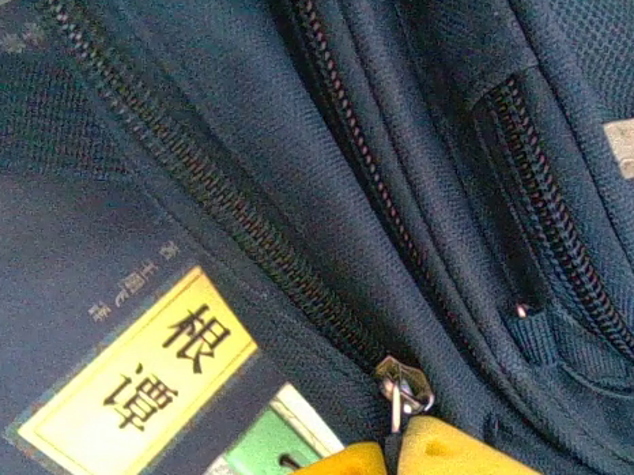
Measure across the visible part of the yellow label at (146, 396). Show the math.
True span ≈ 3.1 cm
Endpoints: (104, 349), (179, 433)
Apparent span = √((179 - 104)² + (433 - 349)²) = 113 px
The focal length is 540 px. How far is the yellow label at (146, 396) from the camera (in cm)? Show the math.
Depth = focal length · true span / apparent span = 540 · 3.1 / 113 = 14.8 cm
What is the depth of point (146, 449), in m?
0.147
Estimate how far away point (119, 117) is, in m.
0.094
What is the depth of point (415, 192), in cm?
9.4
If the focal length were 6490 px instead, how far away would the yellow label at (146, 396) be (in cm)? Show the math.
Depth = focal length · true span / apparent span = 6490 · 3.1 / 113 = 178.0 cm
